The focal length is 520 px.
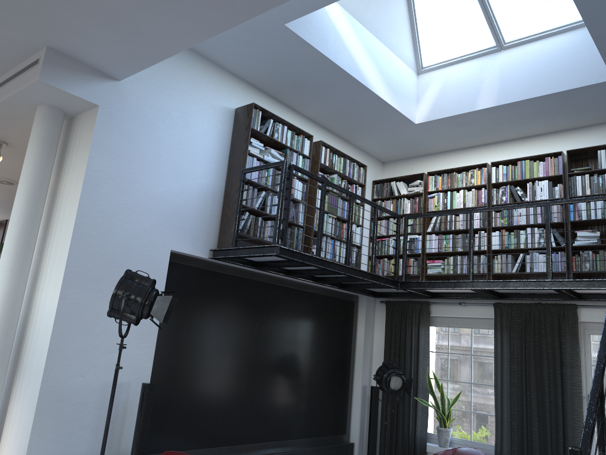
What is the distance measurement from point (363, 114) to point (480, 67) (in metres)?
1.50

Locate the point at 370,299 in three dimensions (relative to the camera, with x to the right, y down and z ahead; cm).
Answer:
(97, 134, 755)

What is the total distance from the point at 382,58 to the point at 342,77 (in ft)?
2.55

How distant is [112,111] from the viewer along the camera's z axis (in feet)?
15.5

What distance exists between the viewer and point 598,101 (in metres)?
5.75

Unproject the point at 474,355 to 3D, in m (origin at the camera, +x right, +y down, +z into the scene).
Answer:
(2.19, 1.89, 6.67)

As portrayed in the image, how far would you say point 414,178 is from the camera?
759cm

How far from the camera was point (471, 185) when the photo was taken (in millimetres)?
6861

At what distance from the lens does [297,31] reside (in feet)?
16.6

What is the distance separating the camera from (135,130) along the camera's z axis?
4885 millimetres

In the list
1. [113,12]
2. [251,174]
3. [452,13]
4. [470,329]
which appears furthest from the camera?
[470,329]

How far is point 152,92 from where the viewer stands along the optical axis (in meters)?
5.07

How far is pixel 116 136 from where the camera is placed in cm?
473

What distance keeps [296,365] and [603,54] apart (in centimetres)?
468

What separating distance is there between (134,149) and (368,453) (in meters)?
4.91

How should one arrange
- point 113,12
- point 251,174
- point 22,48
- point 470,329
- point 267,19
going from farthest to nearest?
point 470,329 → point 251,174 → point 267,19 → point 22,48 → point 113,12

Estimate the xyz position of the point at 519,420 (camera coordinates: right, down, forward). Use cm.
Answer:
(245, 242, 595)

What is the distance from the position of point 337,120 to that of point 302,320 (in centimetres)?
261

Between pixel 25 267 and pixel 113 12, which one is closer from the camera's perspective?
pixel 113 12

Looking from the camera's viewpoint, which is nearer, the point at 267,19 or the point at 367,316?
the point at 267,19

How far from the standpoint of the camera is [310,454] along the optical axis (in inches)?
249

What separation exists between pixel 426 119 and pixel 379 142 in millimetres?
947

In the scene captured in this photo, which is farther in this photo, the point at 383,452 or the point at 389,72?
the point at 383,452
